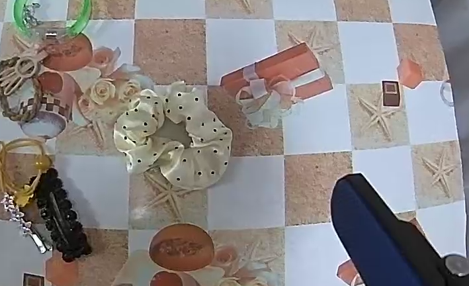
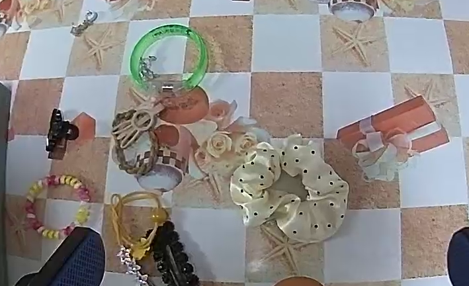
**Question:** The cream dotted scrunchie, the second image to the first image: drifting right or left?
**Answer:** left

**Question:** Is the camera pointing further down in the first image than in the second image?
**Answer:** yes

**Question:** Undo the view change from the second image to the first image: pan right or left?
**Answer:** left

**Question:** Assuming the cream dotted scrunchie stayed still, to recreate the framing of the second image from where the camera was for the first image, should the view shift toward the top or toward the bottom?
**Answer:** toward the top

